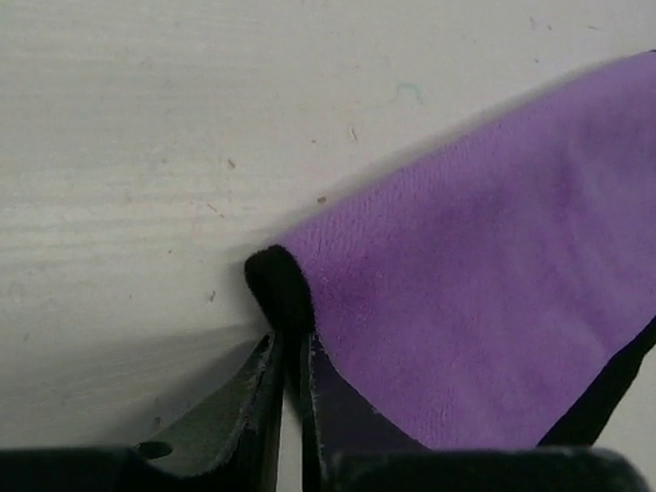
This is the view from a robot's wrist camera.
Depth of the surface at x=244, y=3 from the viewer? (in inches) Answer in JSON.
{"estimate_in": 6.6}

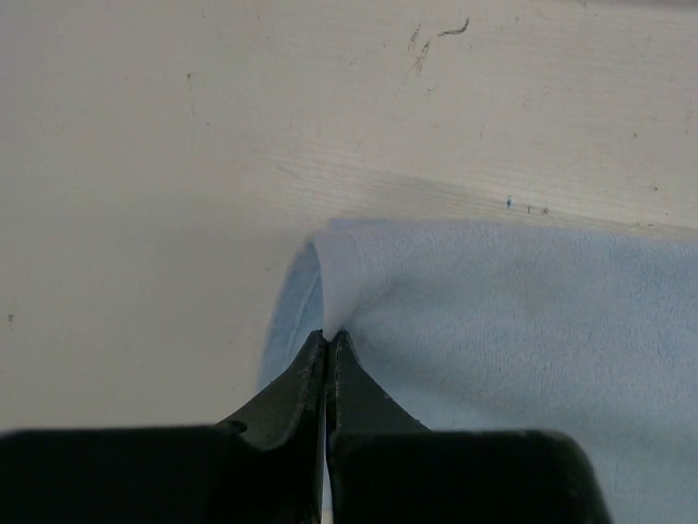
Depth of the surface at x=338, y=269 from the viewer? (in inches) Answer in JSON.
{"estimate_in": 7.0}

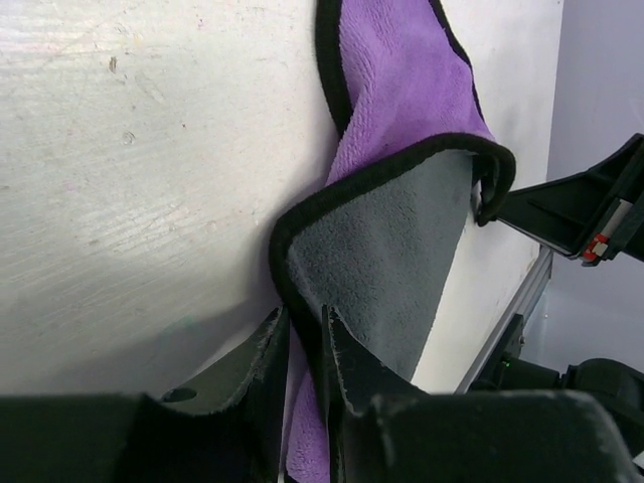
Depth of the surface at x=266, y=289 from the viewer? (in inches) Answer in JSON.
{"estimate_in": 6.3}

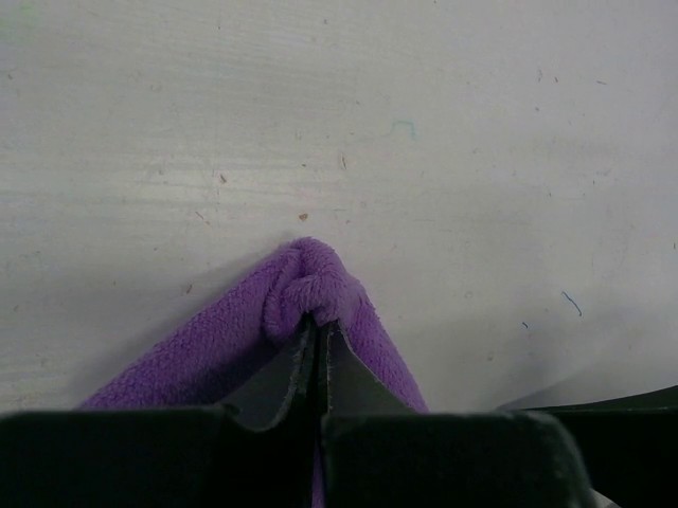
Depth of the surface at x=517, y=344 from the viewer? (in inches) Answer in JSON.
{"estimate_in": 8.7}

